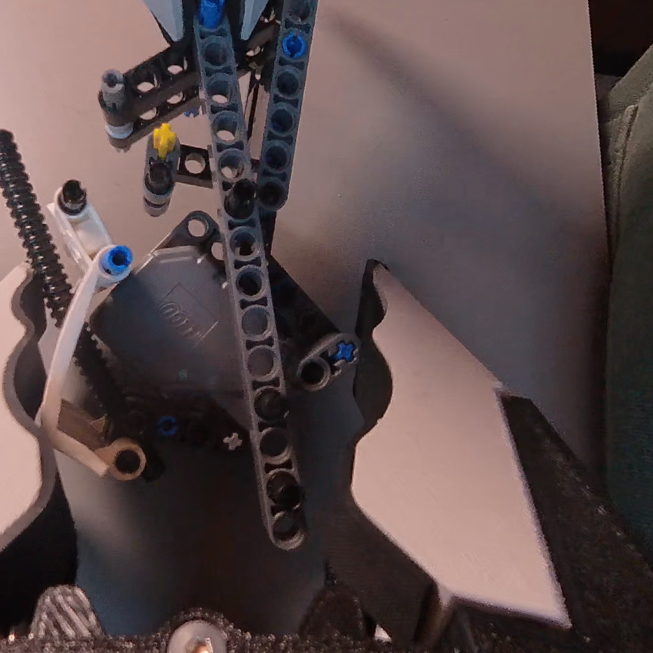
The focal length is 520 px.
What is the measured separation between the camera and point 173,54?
0.111 metres

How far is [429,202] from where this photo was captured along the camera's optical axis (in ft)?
0.638

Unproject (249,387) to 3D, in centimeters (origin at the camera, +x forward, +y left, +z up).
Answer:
(10.2, 1.6, -1.2)

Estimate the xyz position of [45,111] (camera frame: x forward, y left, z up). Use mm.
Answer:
(164, 98, 75)

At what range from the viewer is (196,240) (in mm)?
118

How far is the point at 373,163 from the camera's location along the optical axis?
7.61 inches

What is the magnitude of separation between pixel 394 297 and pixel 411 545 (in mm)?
65

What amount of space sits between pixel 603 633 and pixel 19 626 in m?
0.070

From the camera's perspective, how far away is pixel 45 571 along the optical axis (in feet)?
0.210

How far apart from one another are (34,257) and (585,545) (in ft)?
0.369

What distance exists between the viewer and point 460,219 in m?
0.196

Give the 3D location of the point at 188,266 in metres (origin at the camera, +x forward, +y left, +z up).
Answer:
(0.115, 0.032, 0.014)

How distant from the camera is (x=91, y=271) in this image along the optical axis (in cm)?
9.7

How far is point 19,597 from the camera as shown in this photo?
0.198 feet

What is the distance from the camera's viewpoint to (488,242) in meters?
0.196

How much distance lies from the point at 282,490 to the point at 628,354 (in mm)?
104
